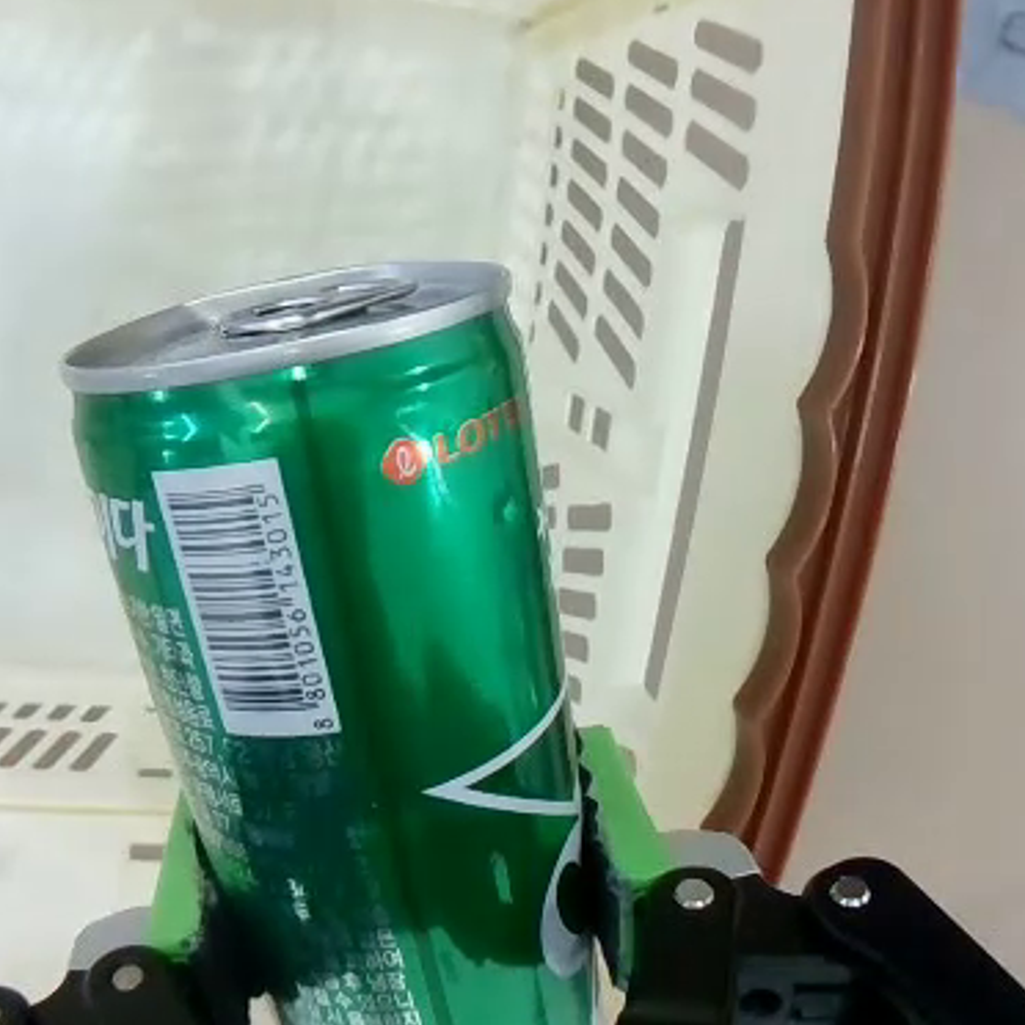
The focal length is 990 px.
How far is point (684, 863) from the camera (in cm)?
11.6
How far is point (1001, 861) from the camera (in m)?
0.496
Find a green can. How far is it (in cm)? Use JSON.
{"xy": [307, 450], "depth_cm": 9.7}
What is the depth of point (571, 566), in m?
0.260
